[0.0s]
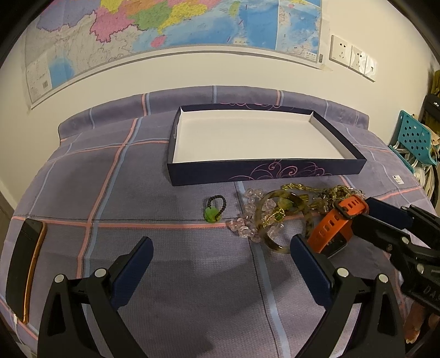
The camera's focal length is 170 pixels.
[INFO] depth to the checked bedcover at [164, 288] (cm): 11.2
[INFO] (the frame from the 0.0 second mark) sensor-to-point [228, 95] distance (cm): 36.2
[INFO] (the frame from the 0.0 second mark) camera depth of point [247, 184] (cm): 19.4
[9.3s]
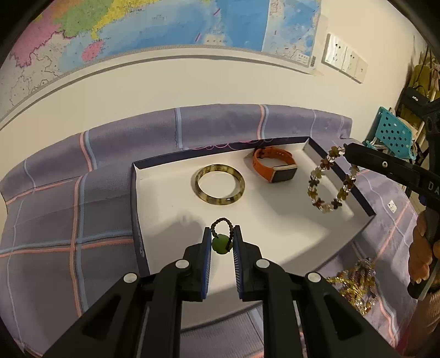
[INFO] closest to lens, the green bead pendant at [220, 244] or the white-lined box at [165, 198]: green bead pendant
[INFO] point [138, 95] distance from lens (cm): 21.7
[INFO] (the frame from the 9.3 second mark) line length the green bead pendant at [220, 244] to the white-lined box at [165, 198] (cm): 10.1
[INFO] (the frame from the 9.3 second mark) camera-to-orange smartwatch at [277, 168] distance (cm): 21.1
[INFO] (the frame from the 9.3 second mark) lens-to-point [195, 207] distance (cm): 19.0
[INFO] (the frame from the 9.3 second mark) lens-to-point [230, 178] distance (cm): 22.2
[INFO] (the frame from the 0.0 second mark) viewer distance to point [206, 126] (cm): 28.5
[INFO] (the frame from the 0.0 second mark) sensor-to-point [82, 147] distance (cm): 24.7
